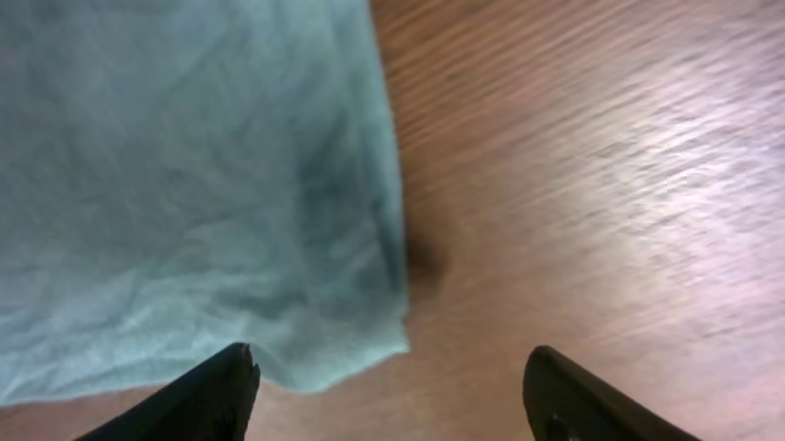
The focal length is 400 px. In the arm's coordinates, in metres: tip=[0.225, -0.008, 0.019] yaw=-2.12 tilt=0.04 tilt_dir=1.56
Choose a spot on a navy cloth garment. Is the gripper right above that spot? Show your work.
Navy cloth garment: pixel (202, 224)
Going straight down, the gripper lands at: (392, 294)
Offset right in the picture ≈ -0.054 m
Offset up in the picture ≈ 0.022 m
Picture right, in the arm's axes = (cos(yaw), sin(yaw)) = (cos(-2.12), sin(-2.12)) = (-0.522, -0.853)
Picture up, in the arm's axes = (-sin(yaw), cos(yaw)) = (0.853, -0.522)
Move = offset right × picture right + offset up × picture up = -0.054 × (-0.522, -0.853) + 0.022 × (0.853, -0.522) = (0.047, 0.035) m
Target = tip + move = (0.225, -0.008) + (0.047, 0.035) = (0.272, 0.027) m
Length of the move = √(0.047² + 0.035²) = 0.059 m
Lined up (within 0.02 m)? 0.059 ≥ 0.02, so no
